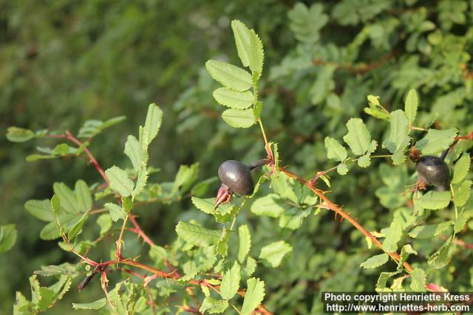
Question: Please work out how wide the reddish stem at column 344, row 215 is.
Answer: 2 mm

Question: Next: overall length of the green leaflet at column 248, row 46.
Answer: 20 mm

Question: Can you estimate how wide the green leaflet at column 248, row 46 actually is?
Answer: 8 mm

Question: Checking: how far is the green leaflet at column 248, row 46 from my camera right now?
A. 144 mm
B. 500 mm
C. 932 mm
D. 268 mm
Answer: D. 268 mm

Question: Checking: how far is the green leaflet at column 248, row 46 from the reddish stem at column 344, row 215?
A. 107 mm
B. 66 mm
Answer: B. 66 mm

